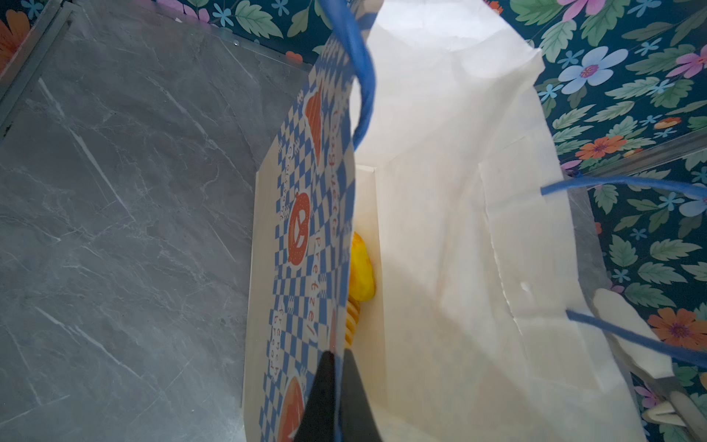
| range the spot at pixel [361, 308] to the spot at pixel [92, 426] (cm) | 29.6 |
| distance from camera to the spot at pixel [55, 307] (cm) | 25.7 |
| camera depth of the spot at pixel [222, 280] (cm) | 31.6 |
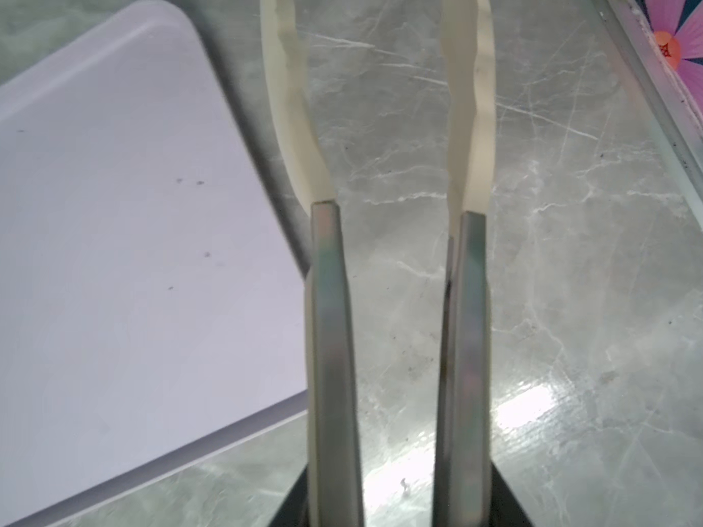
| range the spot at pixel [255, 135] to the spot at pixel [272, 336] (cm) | 12.7 |
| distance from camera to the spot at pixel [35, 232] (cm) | 28.0 |
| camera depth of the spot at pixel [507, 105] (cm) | 20.2 |
